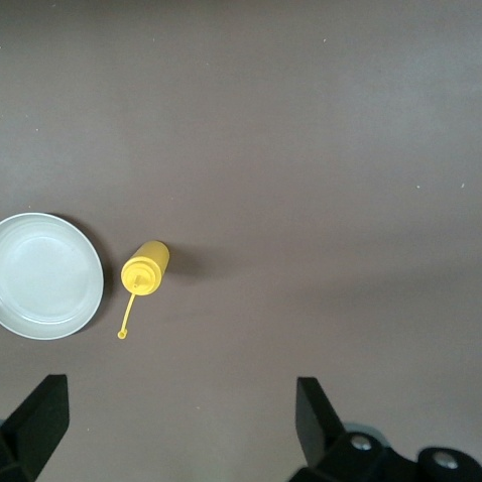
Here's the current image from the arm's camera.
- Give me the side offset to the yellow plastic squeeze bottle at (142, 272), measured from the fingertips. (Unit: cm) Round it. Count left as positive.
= +7
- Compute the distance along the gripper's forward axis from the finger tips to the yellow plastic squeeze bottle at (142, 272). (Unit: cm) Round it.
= 29
